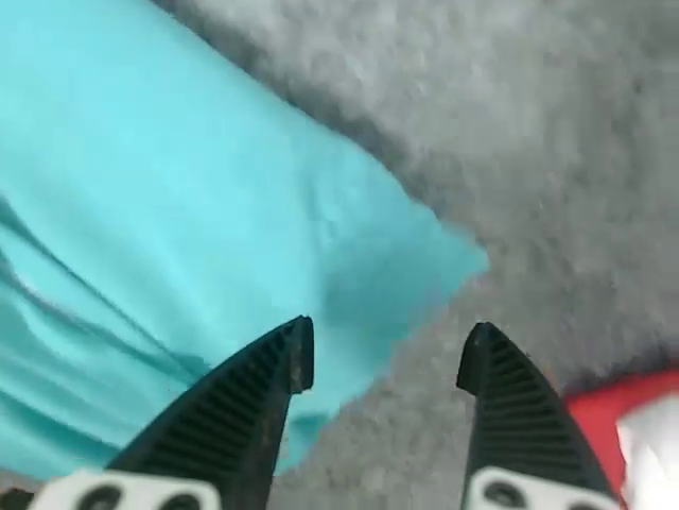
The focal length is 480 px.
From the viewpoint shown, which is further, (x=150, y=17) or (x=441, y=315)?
(x=441, y=315)

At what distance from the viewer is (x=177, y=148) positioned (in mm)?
152

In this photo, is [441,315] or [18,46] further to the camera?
[441,315]

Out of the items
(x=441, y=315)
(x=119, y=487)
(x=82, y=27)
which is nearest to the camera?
(x=119, y=487)

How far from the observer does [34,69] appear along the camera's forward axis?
0.465 ft

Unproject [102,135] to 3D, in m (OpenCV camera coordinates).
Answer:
(-0.071, -0.035, 0.149)

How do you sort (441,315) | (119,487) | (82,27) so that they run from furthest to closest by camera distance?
(441,315) > (82,27) > (119,487)

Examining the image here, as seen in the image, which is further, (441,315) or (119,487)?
(441,315)

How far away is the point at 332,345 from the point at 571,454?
0.346 feet

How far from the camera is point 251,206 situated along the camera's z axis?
161mm

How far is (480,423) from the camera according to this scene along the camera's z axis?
3.57 inches

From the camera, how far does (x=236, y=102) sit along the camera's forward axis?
0.149 m

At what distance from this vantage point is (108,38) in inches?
5.49

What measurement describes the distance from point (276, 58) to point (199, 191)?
4.8 centimetres

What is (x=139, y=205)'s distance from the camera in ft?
0.517

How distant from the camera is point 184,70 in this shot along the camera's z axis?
144 mm

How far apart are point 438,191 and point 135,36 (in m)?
0.105

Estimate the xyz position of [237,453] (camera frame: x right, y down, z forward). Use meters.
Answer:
(-0.017, 0.036, 0.085)

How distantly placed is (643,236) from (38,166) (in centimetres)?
20.6

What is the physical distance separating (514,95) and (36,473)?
0.226m

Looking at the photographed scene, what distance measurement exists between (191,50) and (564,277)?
14.8 cm

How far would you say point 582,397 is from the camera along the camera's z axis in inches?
7.46

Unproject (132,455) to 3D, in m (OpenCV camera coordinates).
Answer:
(-0.034, 0.034, 0.082)
